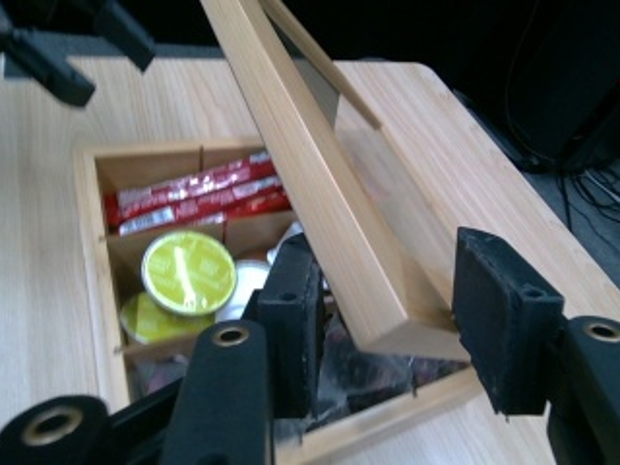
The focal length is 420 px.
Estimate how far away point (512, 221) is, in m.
0.47
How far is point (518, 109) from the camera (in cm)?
158.9
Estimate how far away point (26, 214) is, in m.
0.31
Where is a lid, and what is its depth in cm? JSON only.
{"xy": [186, 268], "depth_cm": 24.4}
